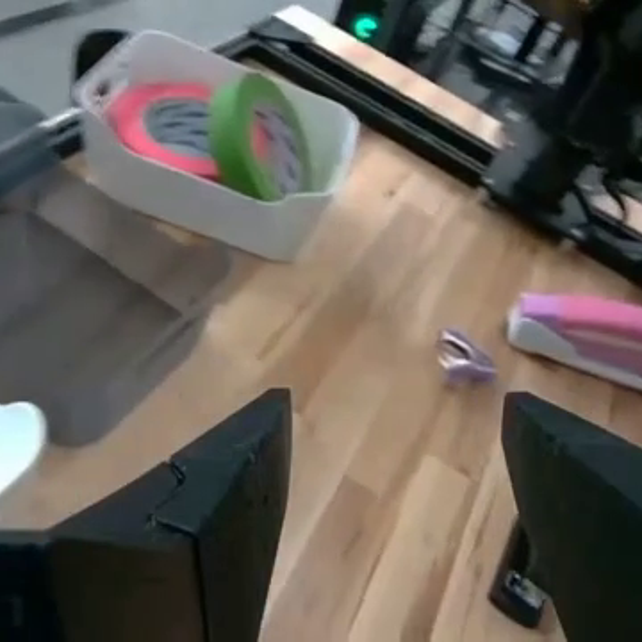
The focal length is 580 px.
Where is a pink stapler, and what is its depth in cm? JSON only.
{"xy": [625, 336], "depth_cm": 48.5}
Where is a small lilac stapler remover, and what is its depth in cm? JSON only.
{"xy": [464, 357], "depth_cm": 47.1}
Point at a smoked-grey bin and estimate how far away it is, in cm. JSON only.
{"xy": [4, 305], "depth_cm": 37.2}
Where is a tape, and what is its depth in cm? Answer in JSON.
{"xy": [225, 132], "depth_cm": 41.6}
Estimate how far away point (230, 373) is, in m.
0.401
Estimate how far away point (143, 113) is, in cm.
46.0
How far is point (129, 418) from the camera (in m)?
0.356
